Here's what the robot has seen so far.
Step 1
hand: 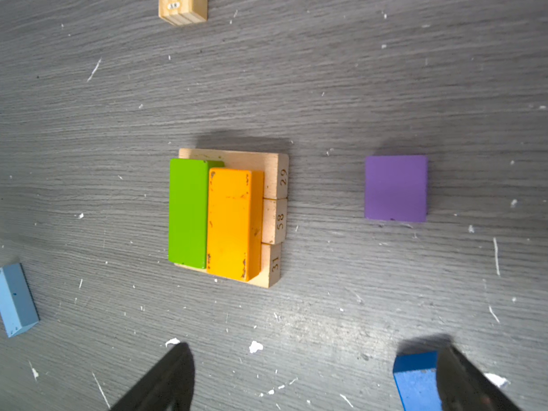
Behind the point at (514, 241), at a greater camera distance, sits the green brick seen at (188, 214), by 61 mm.
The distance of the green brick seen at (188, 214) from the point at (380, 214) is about 111 mm.
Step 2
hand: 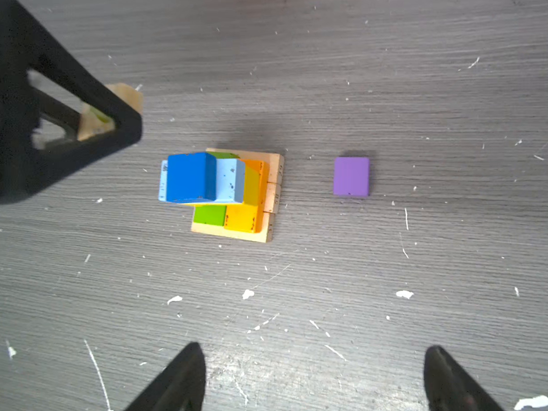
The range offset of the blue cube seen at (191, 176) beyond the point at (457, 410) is 140 mm.
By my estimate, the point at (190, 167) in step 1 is 184 mm from the camera.
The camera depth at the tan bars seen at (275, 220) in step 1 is 176 mm.
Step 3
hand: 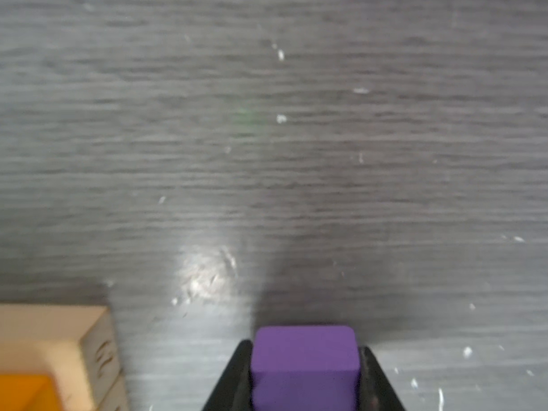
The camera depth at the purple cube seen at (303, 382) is 81 mm.
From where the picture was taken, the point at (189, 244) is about 94 mm away.
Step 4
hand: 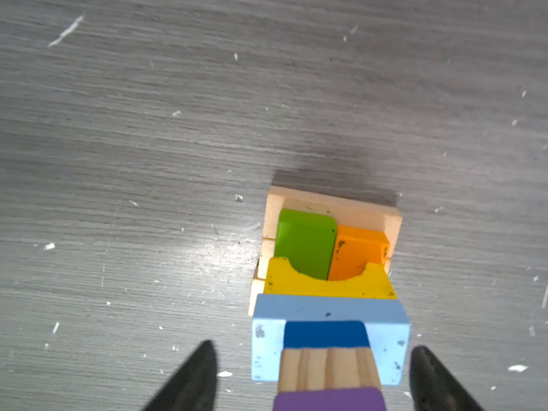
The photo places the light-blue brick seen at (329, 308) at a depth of 120 mm.
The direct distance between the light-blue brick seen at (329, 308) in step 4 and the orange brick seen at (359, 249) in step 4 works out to 41 mm.
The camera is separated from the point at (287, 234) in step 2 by 274 mm.
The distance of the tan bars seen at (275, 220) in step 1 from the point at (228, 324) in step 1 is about 86 mm.
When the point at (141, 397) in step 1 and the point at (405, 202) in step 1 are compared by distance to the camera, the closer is the point at (141, 397) in step 1.
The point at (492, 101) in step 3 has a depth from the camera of 71 mm.
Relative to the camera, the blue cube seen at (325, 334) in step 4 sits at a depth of 105 mm.
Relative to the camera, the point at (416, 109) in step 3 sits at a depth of 74 mm.
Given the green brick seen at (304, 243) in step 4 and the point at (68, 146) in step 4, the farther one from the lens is the point at (68, 146) in step 4.
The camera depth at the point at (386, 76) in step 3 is 72 mm.
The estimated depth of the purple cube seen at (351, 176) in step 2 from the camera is 244 mm.
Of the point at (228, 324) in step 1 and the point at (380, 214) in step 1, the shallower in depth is the point at (380, 214) in step 1.
